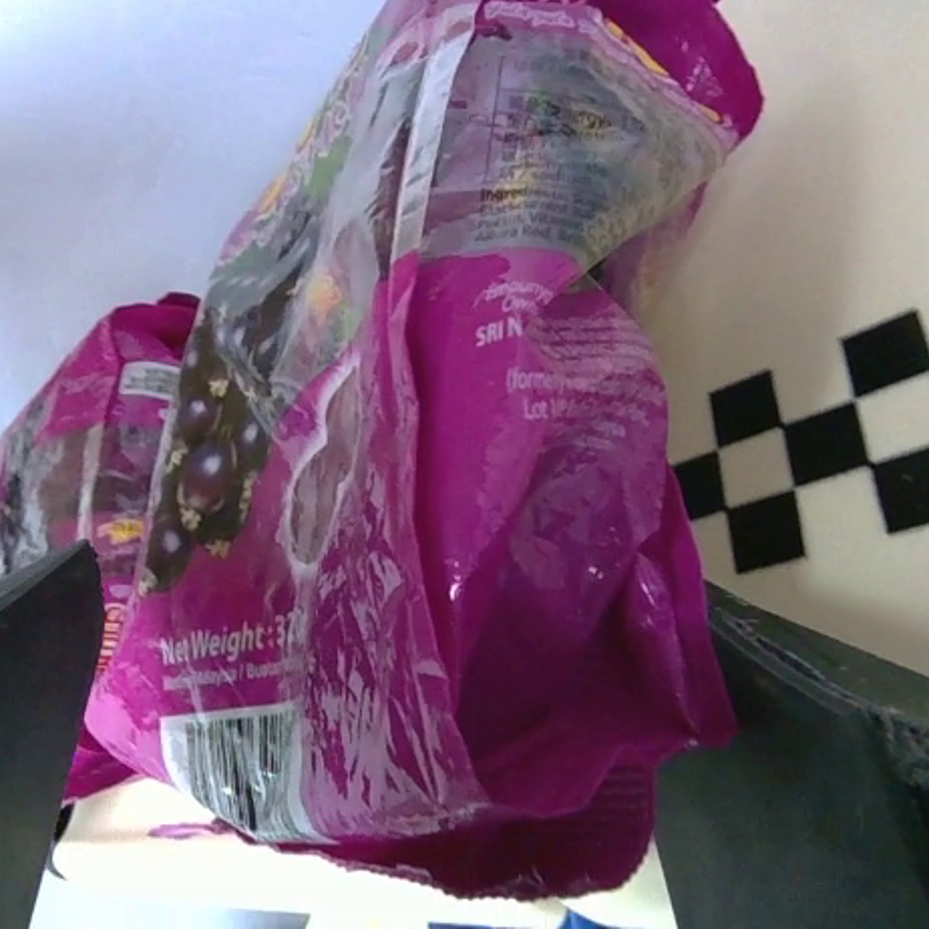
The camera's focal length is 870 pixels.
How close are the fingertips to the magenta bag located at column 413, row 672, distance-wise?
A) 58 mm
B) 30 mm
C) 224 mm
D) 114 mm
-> A
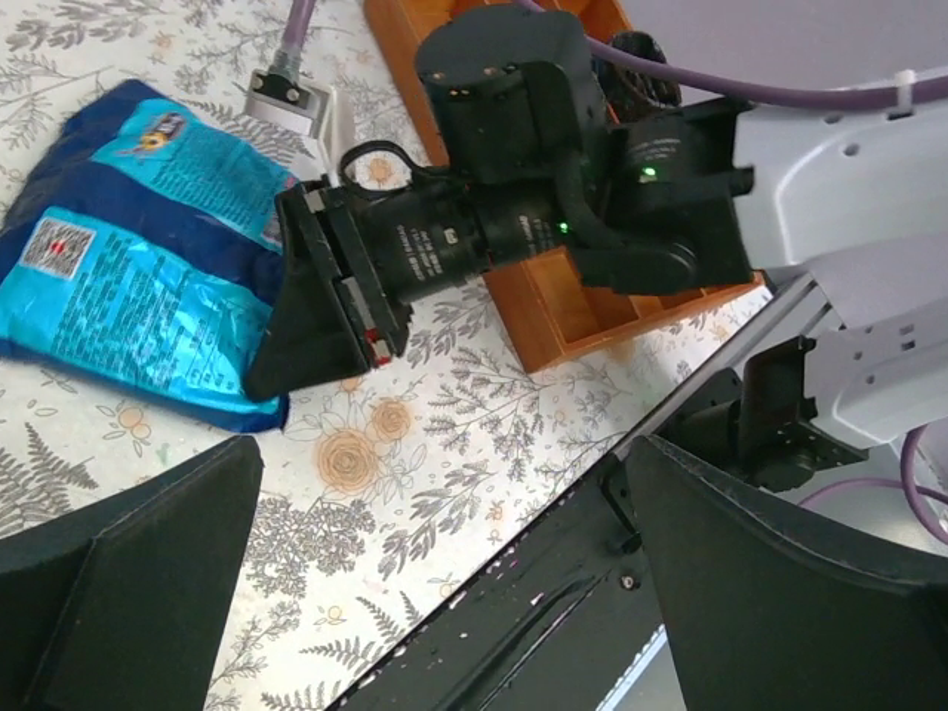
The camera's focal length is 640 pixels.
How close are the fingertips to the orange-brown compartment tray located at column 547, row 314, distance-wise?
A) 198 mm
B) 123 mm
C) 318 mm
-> C
